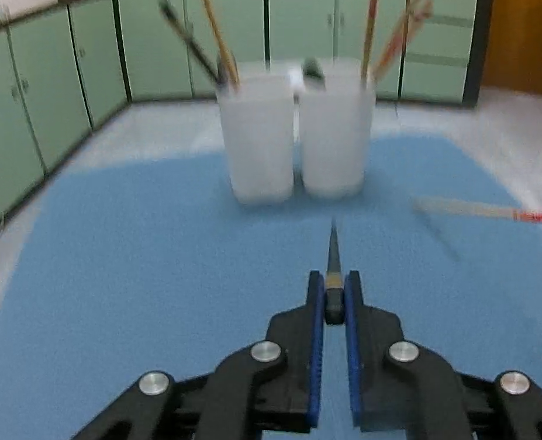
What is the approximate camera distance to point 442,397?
0.187ft

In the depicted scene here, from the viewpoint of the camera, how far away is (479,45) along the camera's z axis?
153.2 centimetres

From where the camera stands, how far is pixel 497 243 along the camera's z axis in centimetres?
29.5

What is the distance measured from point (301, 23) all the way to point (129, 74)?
113.8 centimetres

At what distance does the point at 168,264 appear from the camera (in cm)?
31.6

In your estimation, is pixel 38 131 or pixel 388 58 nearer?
pixel 388 58

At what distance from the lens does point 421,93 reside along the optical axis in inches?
70.57

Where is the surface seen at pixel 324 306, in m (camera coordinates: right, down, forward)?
(0.015, 0.025, 0.102)

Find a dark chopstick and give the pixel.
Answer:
(334, 255)

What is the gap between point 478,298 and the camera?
9.89 inches

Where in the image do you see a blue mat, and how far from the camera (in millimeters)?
(144, 281), 301 millimeters

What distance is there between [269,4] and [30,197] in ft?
5.027

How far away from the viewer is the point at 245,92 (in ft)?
0.976

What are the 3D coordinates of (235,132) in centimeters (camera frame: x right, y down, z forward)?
(-3.4, -8.0, 32.5)

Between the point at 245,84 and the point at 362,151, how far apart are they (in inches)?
5.52

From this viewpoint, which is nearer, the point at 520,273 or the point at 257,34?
the point at 520,273

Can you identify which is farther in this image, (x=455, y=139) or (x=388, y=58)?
(x=455, y=139)

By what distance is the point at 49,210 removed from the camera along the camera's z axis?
0.399 metres

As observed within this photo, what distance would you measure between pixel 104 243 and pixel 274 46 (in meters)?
1.751
